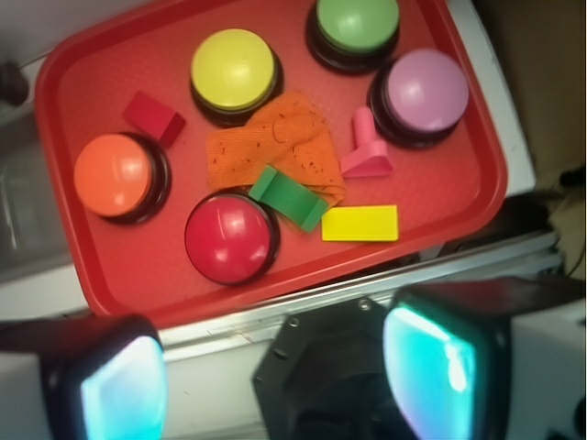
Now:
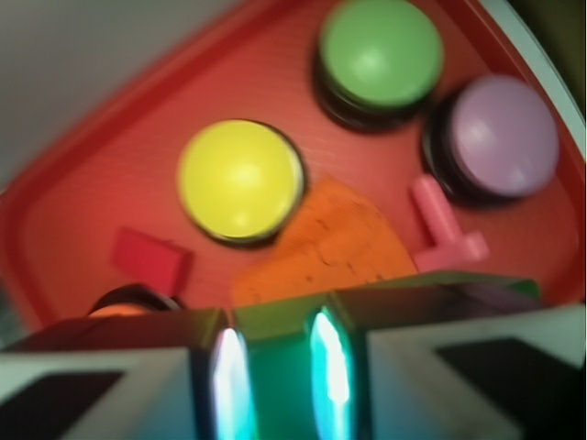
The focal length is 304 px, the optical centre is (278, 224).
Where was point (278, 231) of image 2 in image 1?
[250, 114]
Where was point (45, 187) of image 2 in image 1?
[92, 50]
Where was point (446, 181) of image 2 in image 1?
[377, 113]
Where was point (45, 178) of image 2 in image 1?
[95, 43]
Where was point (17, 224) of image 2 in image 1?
[62, 71]
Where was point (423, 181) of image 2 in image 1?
[361, 109]
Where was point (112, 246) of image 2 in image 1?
[128, 103]
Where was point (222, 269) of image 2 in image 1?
[203, 139]
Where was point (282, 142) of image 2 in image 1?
[270, 51]
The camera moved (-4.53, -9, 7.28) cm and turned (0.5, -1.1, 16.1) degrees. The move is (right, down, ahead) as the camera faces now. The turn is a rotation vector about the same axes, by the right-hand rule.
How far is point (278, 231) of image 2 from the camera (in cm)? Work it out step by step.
In image 1: (250, 114)
Lens distortion: small
Corrected for the turn = (250, 114) rotated by (-0.5, 1.1, -16.1) degrees = (227, 128)
Parallax in y = 128 - 231 = -103 px
Pixels from centre = 128 - 224 = -96 px
Depth = (focal length * move down - pixels from centre * move ahead) / parallax = (304 * (-9) - (-96) * 7.28) / (-103) = (-2736 - (-698.88)) / (-103) = -2037.12 / (-103) = 19.8 cm
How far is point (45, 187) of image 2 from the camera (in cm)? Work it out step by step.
In image 1: (92, 50)
Lens distortion: too large to triangulate
Depth ~ 23.0 cm
